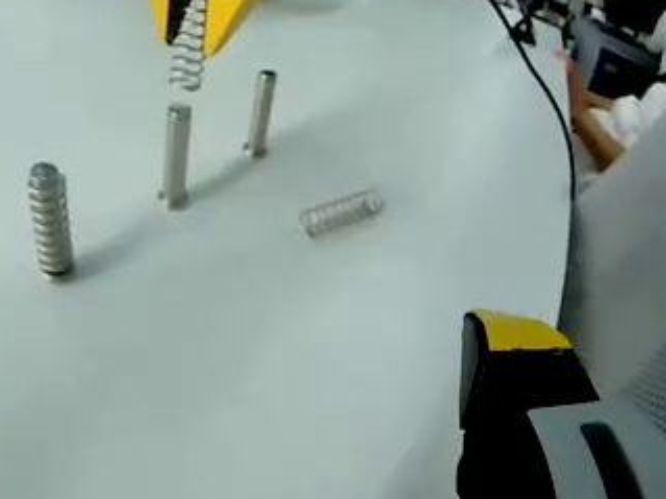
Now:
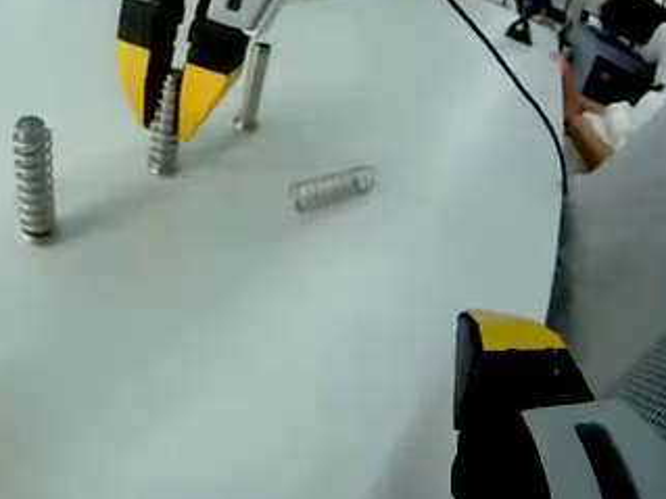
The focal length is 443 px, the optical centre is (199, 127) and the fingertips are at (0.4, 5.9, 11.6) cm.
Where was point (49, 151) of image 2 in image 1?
[63, 196]
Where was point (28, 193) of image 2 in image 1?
[44, 235]
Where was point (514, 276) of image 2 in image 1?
[522, 284]
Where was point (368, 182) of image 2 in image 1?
[377, 203]
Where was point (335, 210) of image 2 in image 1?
[345, 233]
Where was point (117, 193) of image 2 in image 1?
[131, 228]
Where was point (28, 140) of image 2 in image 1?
[42, 187]
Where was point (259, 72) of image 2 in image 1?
[267, 98]
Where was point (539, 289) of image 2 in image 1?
[549, 297]
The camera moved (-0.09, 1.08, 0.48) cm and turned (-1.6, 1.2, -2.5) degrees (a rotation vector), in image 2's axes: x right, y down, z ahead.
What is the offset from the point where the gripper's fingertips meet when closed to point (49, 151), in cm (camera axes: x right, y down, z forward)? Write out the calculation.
In image 1: (63, 196)
Lens distortion: small
Corrected for the turn = (63, 196) rotated by (1.6, -1.2, 2.5) degrees = (51, 178)
Shift in y = 178 - 151 = 27 px
Pixels from centre = 178 - 127 = 51 px
Depth = (focal length * move down - pixels from centre * move ahead) / shift = (443 * 1.08 - 51 * 0.48) / 27 = (478.44 - 24.48) / 27 = 453.96 / 27 = 16.8 cm
Right of the camera ≈ -6.0 cm
Down from the camera ≈ 0.9 cm
Offset = (right, down, depth) - fingertips = (-6.0, 0.9, 16.8) - (0.4, 5.9, 11.6) = (-6.4, -5.0, 5.2) cm
If I closed now, would that point be between the fingertips? no
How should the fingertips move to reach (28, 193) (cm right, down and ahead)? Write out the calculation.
In image 1: (44, 235)
Lens distortion: too large to triangulate
Estimated depth ≈ 16.9 cm
Right of the camera ≈ -7.0 cm
Down from the camera ≈ 2.7 cm
Offset = (right, down, depth) - fingertips = (-7.0, 2.7, 16.9) - (0.4, 5.9, 11.6) = (-7.4, -3.2, 5.3) cm
If I closed now, would that point be between the fingertips? no
